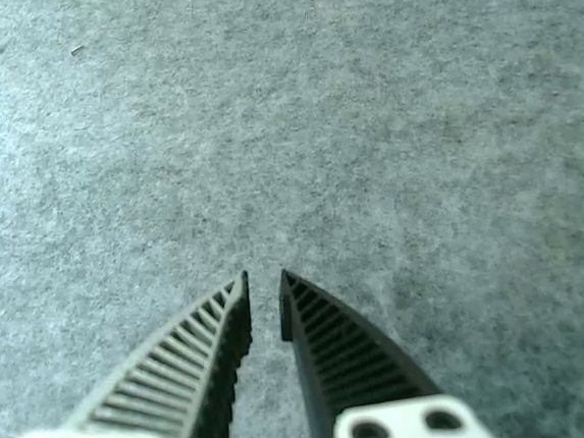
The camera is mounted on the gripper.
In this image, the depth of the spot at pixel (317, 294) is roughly 0.11 m.
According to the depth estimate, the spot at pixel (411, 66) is 0.21 m from the camera.
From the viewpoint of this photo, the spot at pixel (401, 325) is 0.16 m away.
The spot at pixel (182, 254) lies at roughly 0.19 m from the camera.
